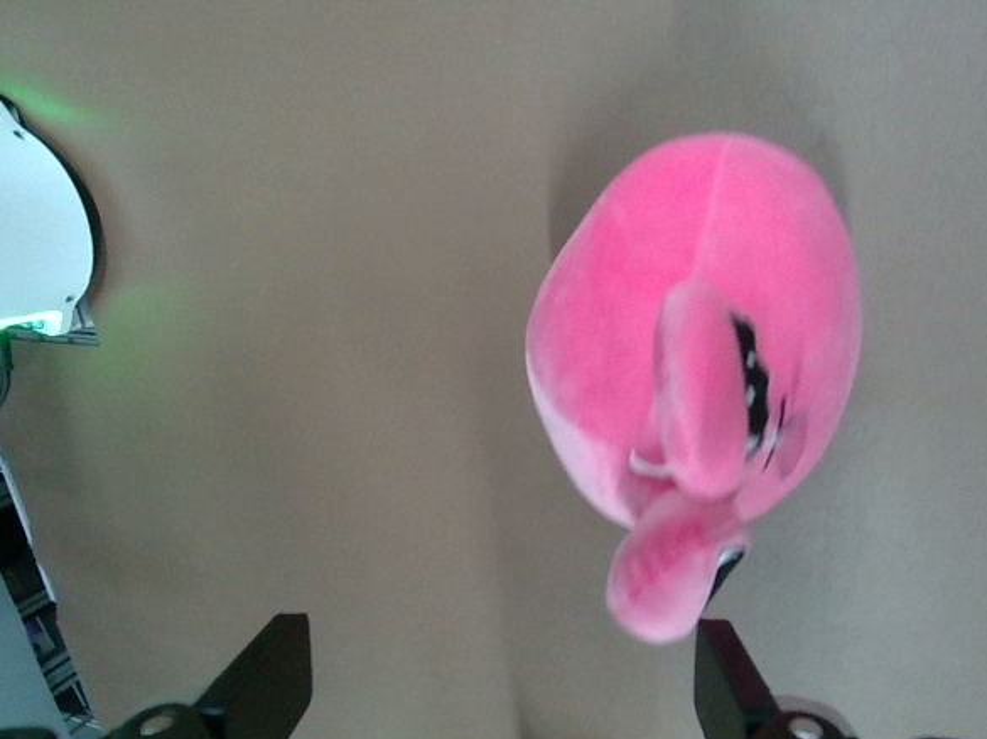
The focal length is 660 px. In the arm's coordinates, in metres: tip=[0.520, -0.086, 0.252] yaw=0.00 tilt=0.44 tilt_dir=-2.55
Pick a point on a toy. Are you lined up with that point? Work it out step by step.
Toy: pixel (625, 323)
Spot straight below the gripper: (616, 486)
Gap right in the picture ~ 0.001 m
Gap up in the picture ~ 0.065 m
Picture right, in the arm's axes = (cos(yaw), sin(yaw)) = (cos(0.00), sin(0.00)) = (1.000, 0.000)
Picture up, in the arm's axes = (-sin(yaw), cos(yaw)) = (0.000, 1.000)
Move = gap right * picture right + gap up * picture up = 0.001 * (1.000, 0.000) + 0.065 * (0.000, 1.000) = (0.001, 0.065) m
Target = tip + move = (0.520, -0.086) + (0.001, 0.065) = (0.521, -0.021) m
Distance to move = sqrt(0.001**2 + 0.065**2) = 0.065 m
Lined up (within 0.02 m)? 0.065 >= 0.02, so no
